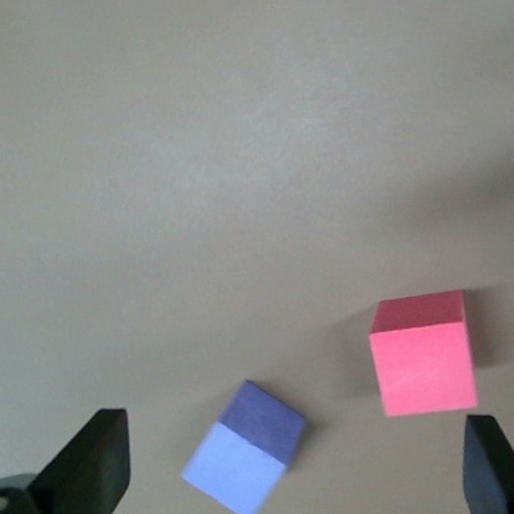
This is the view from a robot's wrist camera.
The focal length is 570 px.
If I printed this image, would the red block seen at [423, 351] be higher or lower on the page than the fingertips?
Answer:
Higher
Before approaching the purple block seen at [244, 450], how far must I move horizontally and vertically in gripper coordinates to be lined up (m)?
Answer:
Left: 0.053 meters, down: 0.115 meters
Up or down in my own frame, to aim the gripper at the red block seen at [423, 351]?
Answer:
Down
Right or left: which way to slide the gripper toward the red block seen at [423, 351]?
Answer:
Right
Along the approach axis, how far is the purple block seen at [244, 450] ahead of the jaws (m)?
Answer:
0.228 meters
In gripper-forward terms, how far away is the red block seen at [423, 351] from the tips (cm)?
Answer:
19.2 centimeters
